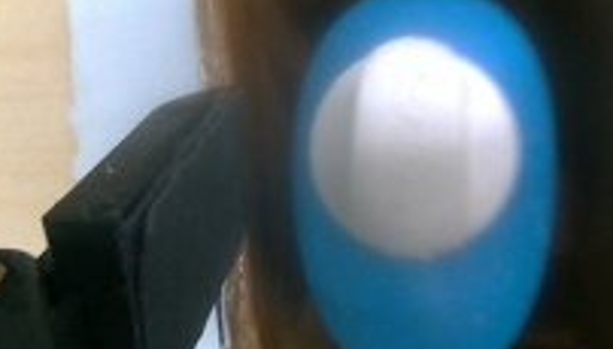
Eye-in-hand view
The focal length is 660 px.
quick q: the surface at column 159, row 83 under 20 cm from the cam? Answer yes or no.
no

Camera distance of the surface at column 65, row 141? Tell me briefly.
It's roughly 35.0 cm from the lens.

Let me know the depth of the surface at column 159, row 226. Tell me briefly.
Its depth is about 7.6 cm.

